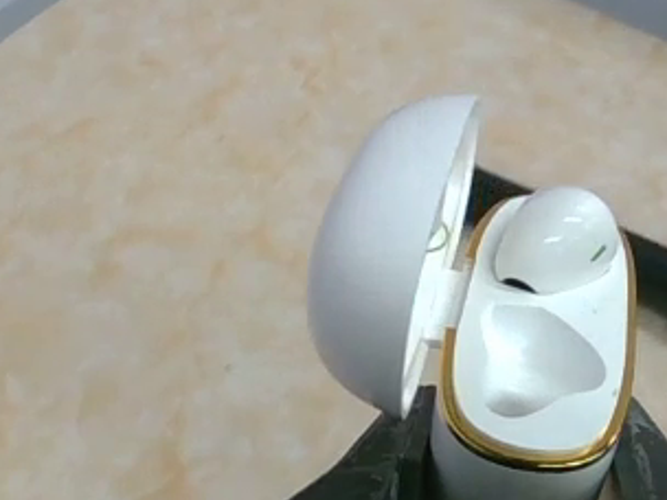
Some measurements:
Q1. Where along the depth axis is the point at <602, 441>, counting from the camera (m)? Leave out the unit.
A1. 0.101

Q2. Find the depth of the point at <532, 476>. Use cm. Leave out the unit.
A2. 10.1

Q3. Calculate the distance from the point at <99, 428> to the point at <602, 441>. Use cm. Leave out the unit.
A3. 40.1

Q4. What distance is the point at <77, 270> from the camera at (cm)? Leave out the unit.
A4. 53.7

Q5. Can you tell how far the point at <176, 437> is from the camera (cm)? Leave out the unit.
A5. 47.4

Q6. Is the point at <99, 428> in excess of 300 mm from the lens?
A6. yes

